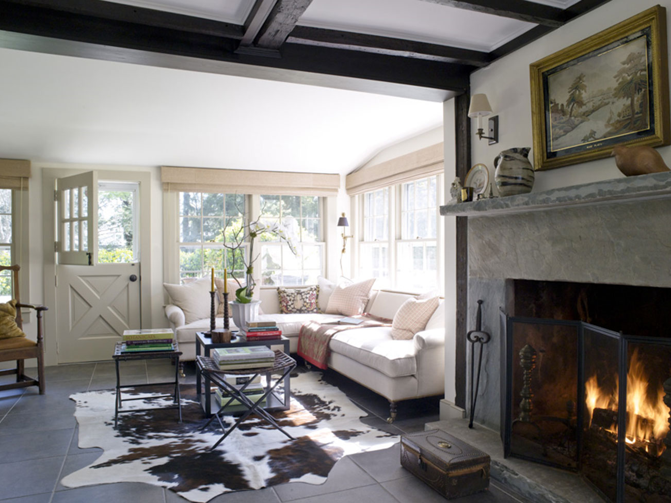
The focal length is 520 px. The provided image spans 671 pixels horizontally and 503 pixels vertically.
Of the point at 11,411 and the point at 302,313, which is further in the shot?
the point at 302,313

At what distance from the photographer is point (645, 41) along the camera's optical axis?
2.13 metres

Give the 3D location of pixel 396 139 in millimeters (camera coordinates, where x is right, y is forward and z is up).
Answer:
(641, 5496, 1190)

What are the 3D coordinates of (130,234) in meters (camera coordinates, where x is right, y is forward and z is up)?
(-2.33, 5.91, 0.19)

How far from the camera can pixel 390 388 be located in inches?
142

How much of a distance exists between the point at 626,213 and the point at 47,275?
5.35m

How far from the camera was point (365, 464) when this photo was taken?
287cm

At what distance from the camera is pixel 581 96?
2441mm

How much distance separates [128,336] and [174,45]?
2146 mm

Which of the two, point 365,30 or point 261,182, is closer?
point 365,30

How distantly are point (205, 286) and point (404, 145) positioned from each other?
2.62 metres

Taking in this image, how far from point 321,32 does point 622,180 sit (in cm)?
170

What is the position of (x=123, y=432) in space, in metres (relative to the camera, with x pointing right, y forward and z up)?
(-1.38, 3.38, -1.18)

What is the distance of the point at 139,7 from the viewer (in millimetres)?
2475

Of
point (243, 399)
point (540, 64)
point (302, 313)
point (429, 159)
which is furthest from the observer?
point (302, 313)

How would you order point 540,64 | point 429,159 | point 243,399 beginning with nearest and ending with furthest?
point 540,64
point 243,399
point 429,159

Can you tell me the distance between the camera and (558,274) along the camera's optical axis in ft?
8.13

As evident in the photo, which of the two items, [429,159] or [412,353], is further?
[429,159]

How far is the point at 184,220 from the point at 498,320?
166 inches

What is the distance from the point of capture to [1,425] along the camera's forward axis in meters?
3.54

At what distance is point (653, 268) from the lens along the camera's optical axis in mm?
2033

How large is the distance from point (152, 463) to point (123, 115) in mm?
3098

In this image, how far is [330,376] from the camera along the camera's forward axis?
4.87 m
